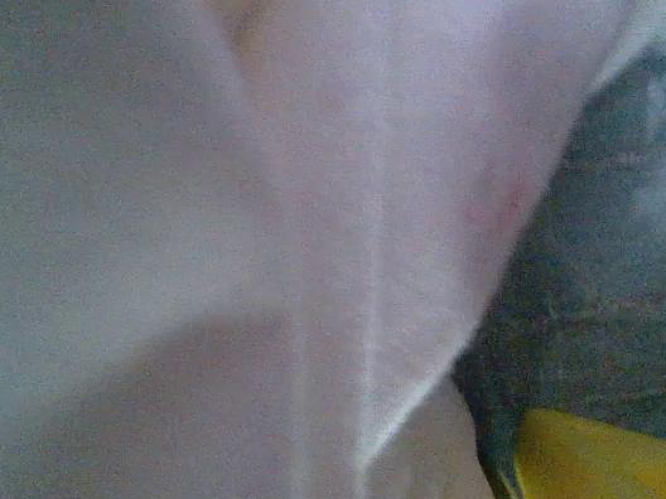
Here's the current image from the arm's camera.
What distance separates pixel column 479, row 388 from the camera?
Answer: Pixel column 479, row 388 sits about 9.5 centimeters away.
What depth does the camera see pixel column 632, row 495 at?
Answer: Roughly 6.6 centimeters.
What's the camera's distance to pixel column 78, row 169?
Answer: It's roughly 6.1 centimeters from the lens.
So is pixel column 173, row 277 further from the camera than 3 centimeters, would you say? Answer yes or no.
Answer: yes
